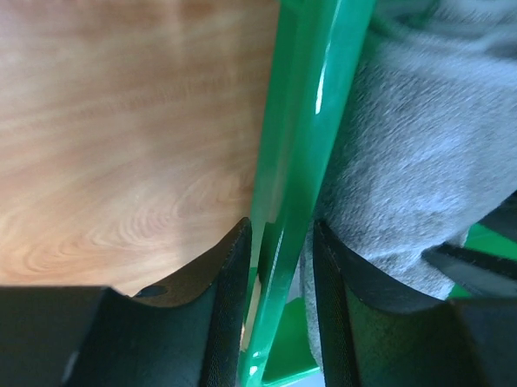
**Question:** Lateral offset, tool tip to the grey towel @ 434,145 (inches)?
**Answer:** Best guess: 1.8in to the right.

